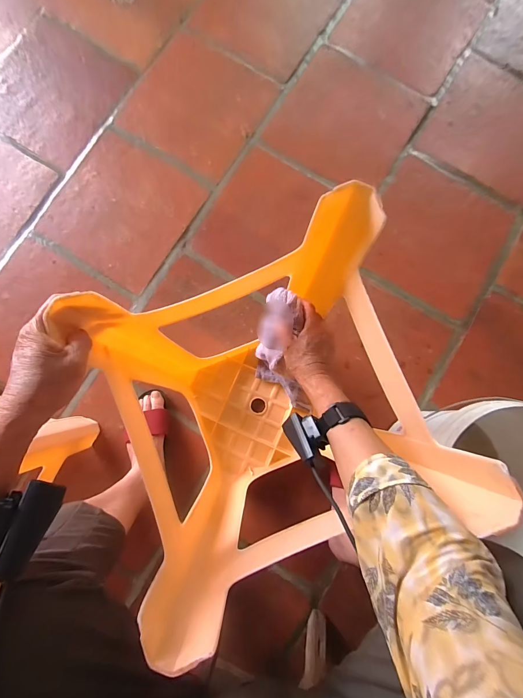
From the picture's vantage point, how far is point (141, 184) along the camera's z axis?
0.814 metres

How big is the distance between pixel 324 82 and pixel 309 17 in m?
0.196

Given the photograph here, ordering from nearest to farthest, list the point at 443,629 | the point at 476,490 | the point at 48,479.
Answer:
1. the point at 443,629
2. the point at 476,490
3. the point at 48,479

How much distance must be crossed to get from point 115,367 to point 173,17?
1.080 meters

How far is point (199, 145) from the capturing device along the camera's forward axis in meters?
0.840

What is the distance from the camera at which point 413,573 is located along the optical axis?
26.6 centimetres

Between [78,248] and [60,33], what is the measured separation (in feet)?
2.053

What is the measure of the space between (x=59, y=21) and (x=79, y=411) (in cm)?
105.4

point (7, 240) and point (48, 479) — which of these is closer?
point (48, 479)

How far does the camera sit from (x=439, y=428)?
0.566m

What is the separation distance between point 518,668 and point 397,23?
1303 mm

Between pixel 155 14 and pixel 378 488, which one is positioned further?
pixel 155 14

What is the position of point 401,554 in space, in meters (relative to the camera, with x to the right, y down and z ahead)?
(0.117, 0.175, 0.274)

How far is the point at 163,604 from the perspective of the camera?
30.4cm

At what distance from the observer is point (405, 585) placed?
0.867 feet

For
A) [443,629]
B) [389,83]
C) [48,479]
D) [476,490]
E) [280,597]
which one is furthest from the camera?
[389,83]

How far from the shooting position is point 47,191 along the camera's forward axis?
80.5 centimetres

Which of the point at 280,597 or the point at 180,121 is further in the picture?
the point at 180,121

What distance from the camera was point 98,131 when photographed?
0.836 m

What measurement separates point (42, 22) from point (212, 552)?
1.363 m

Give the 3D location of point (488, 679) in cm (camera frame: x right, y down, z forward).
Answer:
(13.1, 19.2, 18.7)

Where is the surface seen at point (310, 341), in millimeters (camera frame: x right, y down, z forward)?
(66, -8, 455)

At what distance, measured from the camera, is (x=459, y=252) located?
83.0 cm
